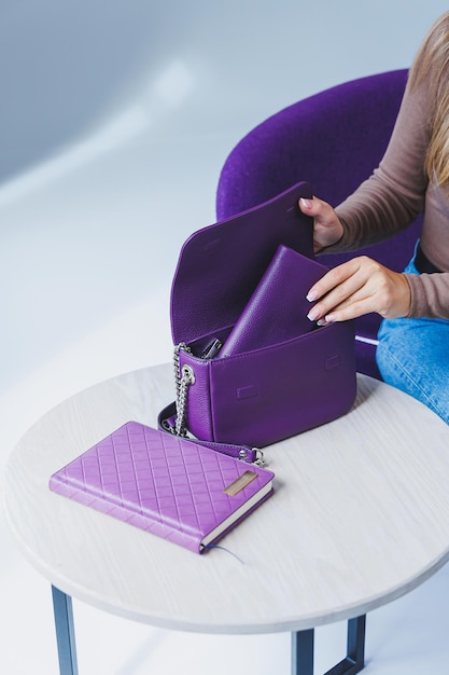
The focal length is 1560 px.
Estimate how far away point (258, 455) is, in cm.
171.1
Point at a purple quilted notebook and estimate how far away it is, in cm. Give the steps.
Location: (164, 484)
Opposite edges: (54, 473), (269, 495)
Apparent size = √((269 − 54)² + (495 − 473)²) = 216 px
True size ≈ 22.9 cm
Distance = focal length × true size / apparent size = 1560 × 22.9 / 216 = 165.4 cm
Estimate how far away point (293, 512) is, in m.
1.634
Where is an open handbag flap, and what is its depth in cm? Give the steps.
Location: (234, 262)
Opposite edges: (171, 325), (309, 187)
Apparent size = √((309 − 171)² + (325 − 187)²) = 195 px
True size ≈ 21.6 cm
Distance = focal length × true size / apparent size = 1560 × 21.6 / 195 = 172.8 cm
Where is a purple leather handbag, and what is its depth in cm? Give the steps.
Location: (270, 367)
Opposite edges: (249, 211), (262, 444)
Apparent size = √((262 − 249)² + (444 − 211)²) = 233 px
True size ≈ 25.7 cm
Distance = focal length × true size / apparent size = 1560 × 25.7 / 233 = 172.1 cm
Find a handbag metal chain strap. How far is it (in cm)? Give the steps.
Location: (182, 388)
Opposite edges: (181, 435), (182, 342)
Apparent size = √((182 − 181)² + (435 − 342)²) = 93 px
True size ≈ 10.1 cm
Distance = focal length × true size / apparent size = 1560 × 10.1 / 93 = 169.4 cm
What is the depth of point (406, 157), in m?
2.043
